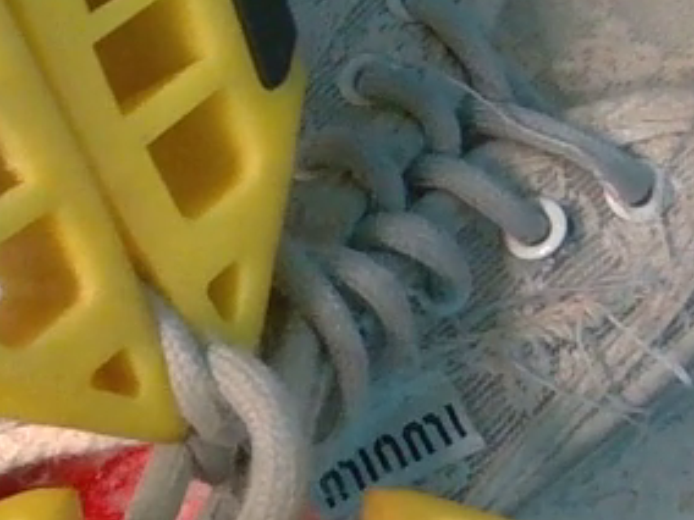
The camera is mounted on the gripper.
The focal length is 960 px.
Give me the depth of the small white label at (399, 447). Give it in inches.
5.2 inches
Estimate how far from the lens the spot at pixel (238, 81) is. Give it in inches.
3.7 inches
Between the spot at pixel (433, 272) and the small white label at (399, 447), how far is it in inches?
1.0 inches
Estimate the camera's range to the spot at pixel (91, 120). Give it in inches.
3.2 inches
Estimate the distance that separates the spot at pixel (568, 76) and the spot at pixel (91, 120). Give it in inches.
3.7 inches
